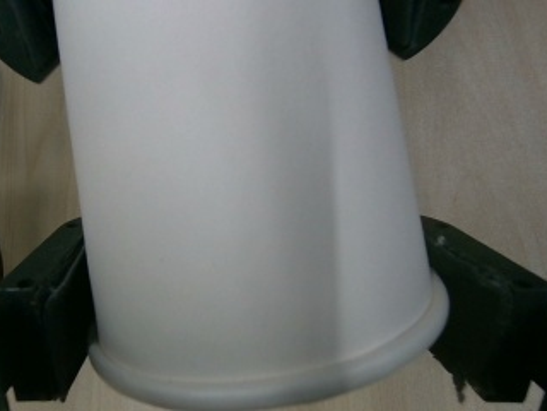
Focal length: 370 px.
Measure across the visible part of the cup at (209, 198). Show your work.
Physical size ≈ 5.9 cm
Edge pixels: (82, 212), (412, 178)
Size in pixels = √((412 − 82)² + (212 − 178)²) = 332 px
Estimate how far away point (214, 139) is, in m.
0.052
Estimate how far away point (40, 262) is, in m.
0.068
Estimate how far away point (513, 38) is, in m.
0.149
